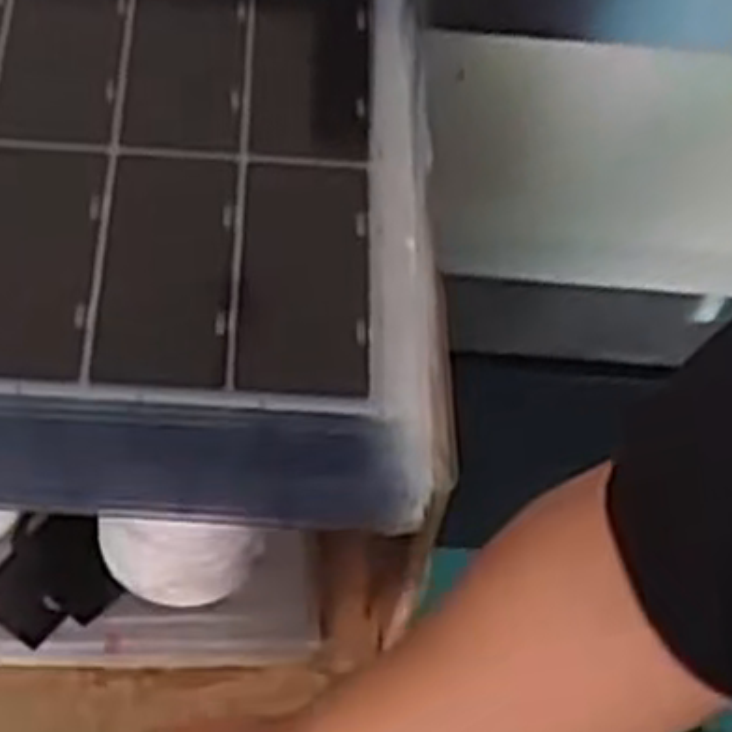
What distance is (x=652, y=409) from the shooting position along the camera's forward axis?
1.177 metres

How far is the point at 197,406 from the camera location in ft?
1.822

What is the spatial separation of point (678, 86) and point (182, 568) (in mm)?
387

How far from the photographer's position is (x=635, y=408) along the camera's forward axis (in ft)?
3.882

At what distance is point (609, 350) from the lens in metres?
1.149

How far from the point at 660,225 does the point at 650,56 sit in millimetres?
141

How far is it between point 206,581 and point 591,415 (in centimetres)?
50.2

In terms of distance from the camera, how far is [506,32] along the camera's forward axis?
0.775 m

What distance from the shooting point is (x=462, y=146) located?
2.748 feet

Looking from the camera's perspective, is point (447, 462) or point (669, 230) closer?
point (447, 462)

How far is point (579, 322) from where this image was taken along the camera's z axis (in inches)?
43.76

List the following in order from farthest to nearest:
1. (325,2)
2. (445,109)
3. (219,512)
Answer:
1. (445,109)
2. (325,2)
3. (219,512)

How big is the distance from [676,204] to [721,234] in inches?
1.73

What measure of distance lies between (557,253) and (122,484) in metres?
0.392

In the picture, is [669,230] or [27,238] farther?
[669,230]

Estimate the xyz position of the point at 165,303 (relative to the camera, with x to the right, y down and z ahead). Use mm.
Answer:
(-110, -34, 748)

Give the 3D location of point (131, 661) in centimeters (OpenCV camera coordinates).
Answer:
(-13.8, 17.4, 79.0)

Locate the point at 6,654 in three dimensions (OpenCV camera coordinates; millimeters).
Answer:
(-211, 169, 781)

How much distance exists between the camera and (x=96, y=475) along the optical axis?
1.980 feet

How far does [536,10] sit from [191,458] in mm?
328

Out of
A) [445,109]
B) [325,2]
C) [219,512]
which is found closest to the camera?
[219,512]

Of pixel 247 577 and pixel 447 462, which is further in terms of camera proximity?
pixel 247 577

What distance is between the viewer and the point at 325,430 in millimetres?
574
